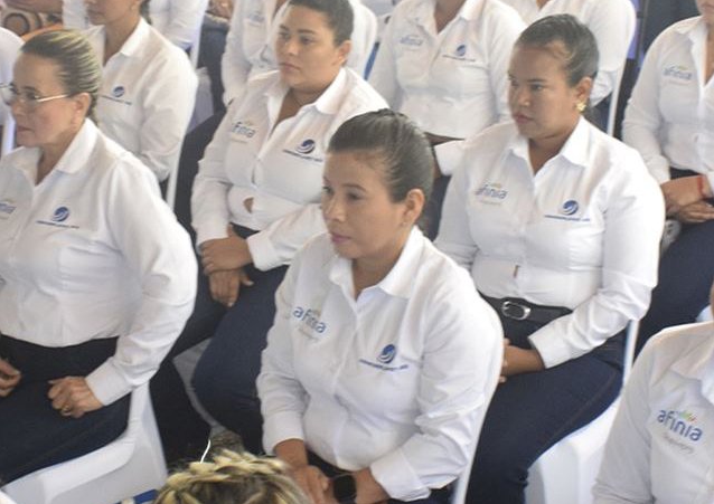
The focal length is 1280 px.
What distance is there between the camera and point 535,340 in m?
2.57

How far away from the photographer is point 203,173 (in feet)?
10.9

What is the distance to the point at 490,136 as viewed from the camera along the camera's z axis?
283 cm

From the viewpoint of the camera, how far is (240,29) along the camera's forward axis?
170 inches

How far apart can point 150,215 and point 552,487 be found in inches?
36.7

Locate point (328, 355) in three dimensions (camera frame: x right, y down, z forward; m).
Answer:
(-0.05, 0.18, 2.23)

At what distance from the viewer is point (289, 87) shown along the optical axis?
3.23 metres

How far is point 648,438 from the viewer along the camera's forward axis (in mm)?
1958

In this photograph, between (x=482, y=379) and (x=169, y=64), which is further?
(x=169, y=64)

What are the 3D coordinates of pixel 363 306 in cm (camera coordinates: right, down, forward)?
(1, 9, 221)

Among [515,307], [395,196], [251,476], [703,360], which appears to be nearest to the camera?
[251,476]

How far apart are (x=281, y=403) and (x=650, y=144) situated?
61.3 inches

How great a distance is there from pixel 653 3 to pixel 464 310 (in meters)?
2.91

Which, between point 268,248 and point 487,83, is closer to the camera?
point 268,248

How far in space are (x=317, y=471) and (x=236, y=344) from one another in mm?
703

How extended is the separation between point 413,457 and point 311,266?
41cm

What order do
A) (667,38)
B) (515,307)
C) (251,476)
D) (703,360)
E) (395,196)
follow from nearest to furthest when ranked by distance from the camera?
(251,476)
(703,360)
(395,196)
(515,307)
(667,38)

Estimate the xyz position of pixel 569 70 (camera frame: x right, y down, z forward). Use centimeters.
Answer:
(45, -39, 273)

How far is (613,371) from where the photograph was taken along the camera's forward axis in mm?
2634

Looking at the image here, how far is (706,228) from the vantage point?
10.5ft

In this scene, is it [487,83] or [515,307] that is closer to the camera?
[515,307]

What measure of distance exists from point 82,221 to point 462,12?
5.24 ft

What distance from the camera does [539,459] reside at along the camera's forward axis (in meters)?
2.40
